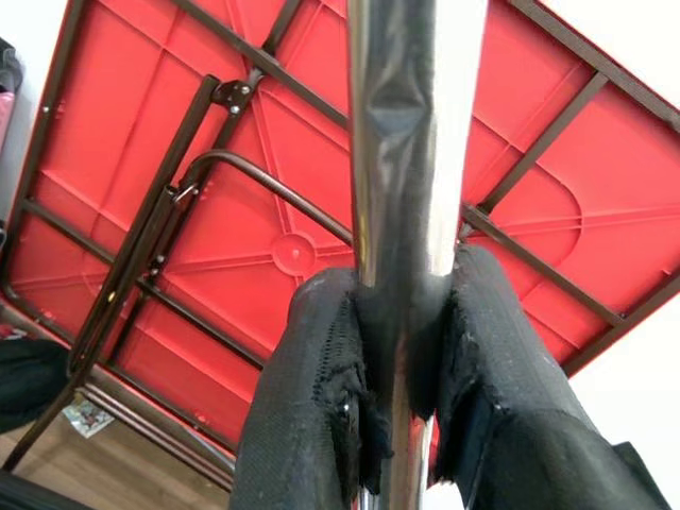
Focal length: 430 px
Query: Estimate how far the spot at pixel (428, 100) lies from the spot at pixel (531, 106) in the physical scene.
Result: 52.9 cm.
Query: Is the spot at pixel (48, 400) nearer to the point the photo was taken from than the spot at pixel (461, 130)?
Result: Nope.
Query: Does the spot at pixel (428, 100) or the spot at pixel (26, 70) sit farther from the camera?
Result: The spot at pixel (26, 70).
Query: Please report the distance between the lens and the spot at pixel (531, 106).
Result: 52.0 cm.
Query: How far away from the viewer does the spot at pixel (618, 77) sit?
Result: 48.1 cm.
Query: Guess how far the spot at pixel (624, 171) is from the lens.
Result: 52.5 cm.
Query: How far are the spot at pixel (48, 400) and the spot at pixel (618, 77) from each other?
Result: 109.1 cm.
